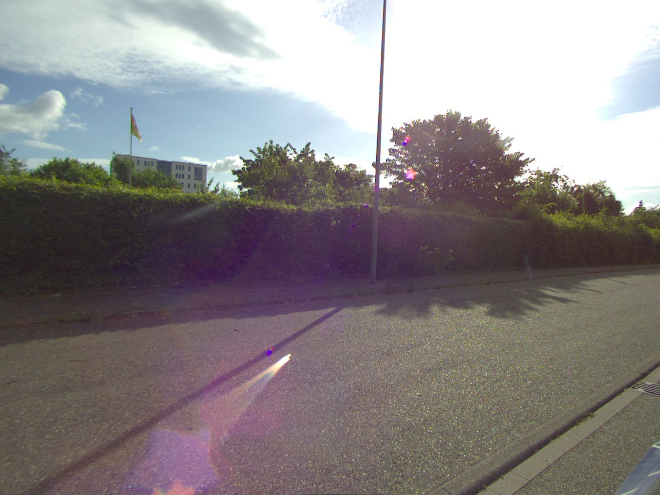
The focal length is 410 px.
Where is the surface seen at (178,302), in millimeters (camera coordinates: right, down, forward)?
(-2554, 894, 6969)

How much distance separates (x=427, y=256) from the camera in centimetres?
1294

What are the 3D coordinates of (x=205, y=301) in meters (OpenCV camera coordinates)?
(-2.14, 0.89, 7.13)

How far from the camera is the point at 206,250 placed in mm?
8687

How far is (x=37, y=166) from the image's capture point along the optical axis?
1168 inches

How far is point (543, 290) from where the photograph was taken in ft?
37.8

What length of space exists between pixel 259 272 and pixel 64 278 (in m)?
3.80

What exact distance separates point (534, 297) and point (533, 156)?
18040 mm

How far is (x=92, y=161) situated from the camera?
103 feet

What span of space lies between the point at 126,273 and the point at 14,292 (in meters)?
1.70

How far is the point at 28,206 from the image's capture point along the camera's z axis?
21.9ft

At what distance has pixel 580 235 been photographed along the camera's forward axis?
20.9m

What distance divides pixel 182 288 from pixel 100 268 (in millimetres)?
1499

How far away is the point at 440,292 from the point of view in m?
10.3

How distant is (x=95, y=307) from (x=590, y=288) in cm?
1294

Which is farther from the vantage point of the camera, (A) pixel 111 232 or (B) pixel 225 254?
(B) pixel 225 254

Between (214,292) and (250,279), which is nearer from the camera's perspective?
(214,292)

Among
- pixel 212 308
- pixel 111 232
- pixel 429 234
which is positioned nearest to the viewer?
pixel 212 308

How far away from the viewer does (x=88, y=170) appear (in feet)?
103

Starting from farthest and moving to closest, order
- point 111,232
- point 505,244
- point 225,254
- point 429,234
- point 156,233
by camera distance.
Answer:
1. point 505,244
2. point 429,234
3. point 225,254
4. point 156,233
5. point 111,232

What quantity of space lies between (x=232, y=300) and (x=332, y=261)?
13.3ft

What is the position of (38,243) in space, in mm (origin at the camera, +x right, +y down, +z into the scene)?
(-4831, -65, 6883)

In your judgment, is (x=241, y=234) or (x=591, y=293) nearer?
(x=241, y=234)
